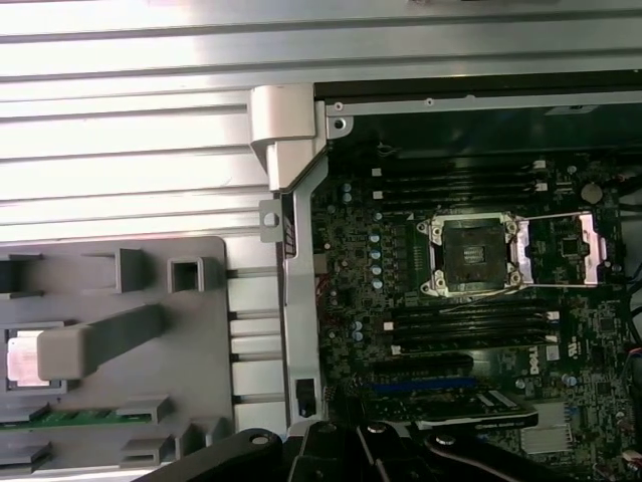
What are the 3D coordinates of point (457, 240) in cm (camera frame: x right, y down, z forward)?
(12.5, 0.0, 36.3)

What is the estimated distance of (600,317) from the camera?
36.6 centimetres

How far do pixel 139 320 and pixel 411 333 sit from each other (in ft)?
0.770

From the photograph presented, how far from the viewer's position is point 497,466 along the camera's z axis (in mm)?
92

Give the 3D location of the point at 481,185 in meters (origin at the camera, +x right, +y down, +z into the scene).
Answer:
(0.148, -0.051, 0.366)

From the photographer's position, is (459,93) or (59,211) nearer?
(459,93)

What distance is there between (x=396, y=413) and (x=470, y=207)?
7.56 inches

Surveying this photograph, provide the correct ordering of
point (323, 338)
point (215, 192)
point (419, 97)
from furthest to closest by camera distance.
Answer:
point (215, 192), point (323, 338), point (419, 97)

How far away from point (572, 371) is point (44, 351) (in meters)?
0.420

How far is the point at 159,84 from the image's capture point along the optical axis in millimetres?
385

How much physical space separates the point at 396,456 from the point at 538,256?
0.331 metres

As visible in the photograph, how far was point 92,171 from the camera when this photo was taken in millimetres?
380

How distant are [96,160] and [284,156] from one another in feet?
0.847

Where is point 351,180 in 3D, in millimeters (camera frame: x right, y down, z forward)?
(28, -55, 365)

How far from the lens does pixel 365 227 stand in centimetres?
36.4

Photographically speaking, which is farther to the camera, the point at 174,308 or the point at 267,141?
the point at 174,308

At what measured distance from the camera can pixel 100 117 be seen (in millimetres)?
383

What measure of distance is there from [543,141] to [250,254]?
274mm

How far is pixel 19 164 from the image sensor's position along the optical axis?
38.0cm

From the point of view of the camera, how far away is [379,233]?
14.32 inches

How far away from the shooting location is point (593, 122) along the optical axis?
269 millimetres

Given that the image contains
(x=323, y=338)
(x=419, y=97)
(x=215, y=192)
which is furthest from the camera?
(x=215, y=192)
